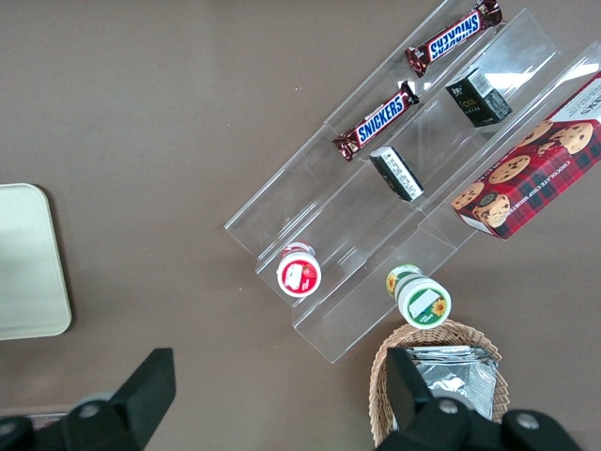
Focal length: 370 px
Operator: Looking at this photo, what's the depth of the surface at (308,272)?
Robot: 41.5 centimetres.
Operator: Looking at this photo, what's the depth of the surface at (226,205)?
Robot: 60.1 centimetres.
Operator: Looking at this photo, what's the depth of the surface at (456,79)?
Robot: 46.2 centimetres.
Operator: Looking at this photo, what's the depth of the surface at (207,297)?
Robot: 62.4 centimetres.
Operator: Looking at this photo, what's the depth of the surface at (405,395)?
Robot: 11.5 centimetres.
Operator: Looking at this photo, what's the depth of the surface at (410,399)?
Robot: 10.9 centimetres.
